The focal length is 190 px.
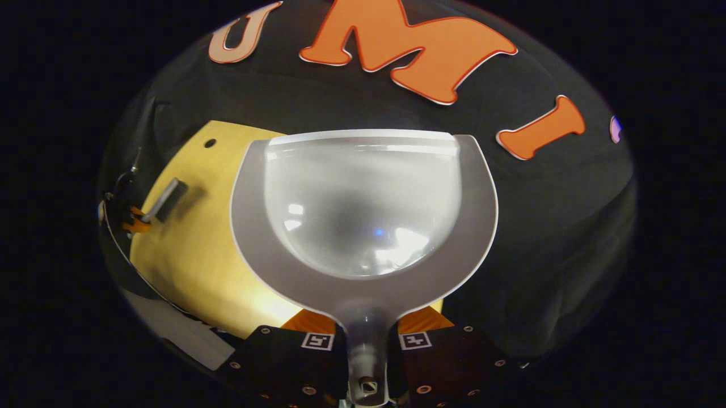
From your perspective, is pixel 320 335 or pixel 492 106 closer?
pixel 320 335

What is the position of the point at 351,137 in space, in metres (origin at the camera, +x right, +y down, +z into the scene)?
(-0.006, -0.085, 0.152)

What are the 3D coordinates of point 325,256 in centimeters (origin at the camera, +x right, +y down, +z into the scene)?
(-2.8, 3.3, 15.1)

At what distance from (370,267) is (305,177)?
107mm

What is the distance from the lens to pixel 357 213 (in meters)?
0.158

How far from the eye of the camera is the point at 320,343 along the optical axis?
63 millimetres

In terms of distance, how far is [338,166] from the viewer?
16.1 cm

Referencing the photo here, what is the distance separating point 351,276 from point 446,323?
88mm

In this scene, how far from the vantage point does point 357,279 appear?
0.145 m

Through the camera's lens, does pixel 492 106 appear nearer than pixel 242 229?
No

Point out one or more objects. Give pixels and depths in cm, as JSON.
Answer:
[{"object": "empty dustpan", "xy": [363, 210], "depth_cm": 15.8}]

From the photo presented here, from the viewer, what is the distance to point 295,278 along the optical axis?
0.125 metres

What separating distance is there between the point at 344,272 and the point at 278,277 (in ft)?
0.180

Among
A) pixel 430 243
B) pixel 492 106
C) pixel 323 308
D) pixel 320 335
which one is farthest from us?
pixel 492 106

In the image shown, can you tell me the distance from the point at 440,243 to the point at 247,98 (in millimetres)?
550

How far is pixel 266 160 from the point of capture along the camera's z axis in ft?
0.529

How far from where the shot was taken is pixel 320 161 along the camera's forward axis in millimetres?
161

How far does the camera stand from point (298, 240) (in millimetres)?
153
